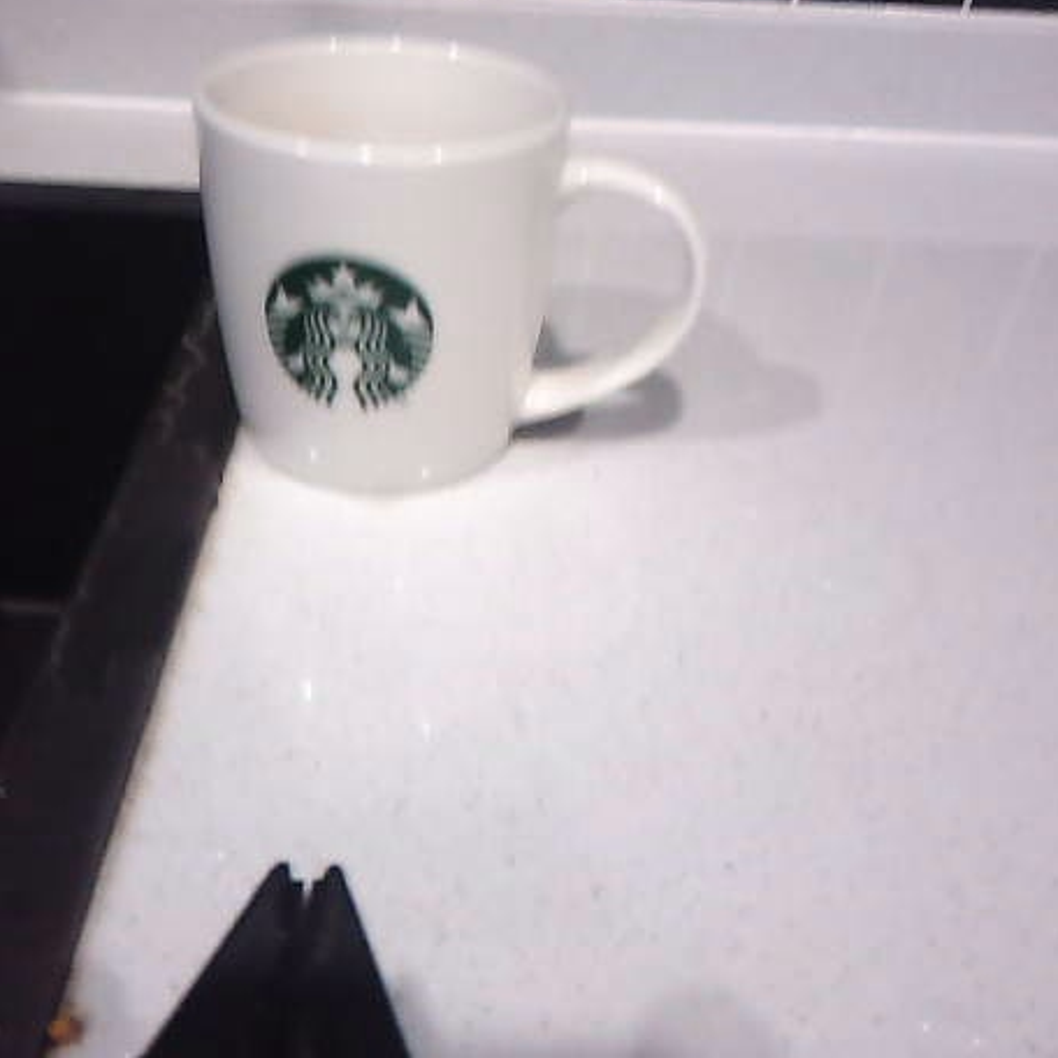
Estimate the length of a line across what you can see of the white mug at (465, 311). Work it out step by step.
Physical size ~ 11.2 cm
Opposite edges: (423, 40), (489, 464)
Apparent size = sqrt((489 - 423)**2 + (464 - 40)**2) = 429 px
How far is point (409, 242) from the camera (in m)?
0.225
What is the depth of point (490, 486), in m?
0.276
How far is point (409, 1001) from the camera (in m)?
0.168
